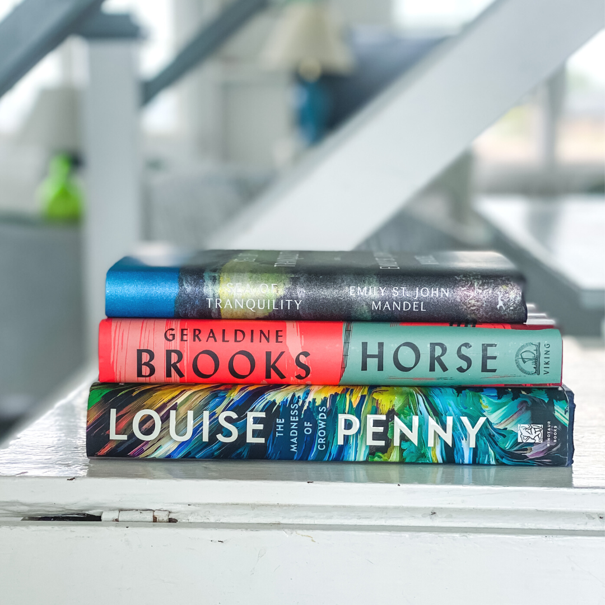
What's the length of the vector from the hardcover book at pixel (x=333, y=423) to the top book at pixel (x=317, y=286)?
70 mm
I'd like the real length of the middle book at pixel (x=331, y=354), please.
234 mm
What distance separates the top book at pixel (x=317, y=286) from the camera?
530 mm
